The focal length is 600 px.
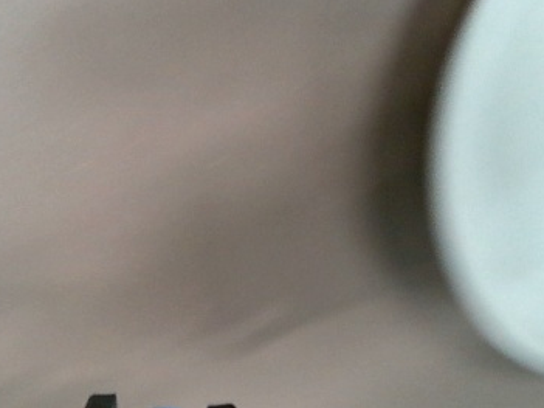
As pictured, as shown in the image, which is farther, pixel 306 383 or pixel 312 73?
pixel 306 383

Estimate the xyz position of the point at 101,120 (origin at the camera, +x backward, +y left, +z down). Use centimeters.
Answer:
(-18.4, 5.3, -2.6)

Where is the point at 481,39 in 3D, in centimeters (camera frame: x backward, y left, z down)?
(-19.6, -6.5, -5.1)

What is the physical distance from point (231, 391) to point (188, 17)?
0.136 meters

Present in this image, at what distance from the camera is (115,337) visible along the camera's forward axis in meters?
0.208

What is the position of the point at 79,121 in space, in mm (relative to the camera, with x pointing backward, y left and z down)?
(-182, 60, -26)

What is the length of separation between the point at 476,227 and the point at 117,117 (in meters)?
0.130

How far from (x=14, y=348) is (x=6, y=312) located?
0.014 m

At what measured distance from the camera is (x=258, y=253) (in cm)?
21.1

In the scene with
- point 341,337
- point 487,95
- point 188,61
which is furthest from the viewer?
point 341,337

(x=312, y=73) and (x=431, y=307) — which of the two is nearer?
(x=312, y=73)

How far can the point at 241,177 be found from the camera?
20.1cm

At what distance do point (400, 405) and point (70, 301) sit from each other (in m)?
0.139

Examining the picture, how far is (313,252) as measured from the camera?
0.216 meters

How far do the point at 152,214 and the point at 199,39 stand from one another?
0.058 metres

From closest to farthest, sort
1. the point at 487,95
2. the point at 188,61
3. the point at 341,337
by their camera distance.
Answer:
the point at 188,61 → the point at 487,95 → the point at 341,337

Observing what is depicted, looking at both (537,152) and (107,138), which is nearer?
(107,138)

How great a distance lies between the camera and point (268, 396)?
23.1 cm

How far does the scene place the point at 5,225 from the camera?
18.6 cm

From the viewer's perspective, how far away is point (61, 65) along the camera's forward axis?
176mm

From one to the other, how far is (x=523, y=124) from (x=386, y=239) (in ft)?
0.199

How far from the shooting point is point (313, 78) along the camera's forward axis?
196 millimetres

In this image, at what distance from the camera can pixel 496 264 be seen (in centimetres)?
22.8
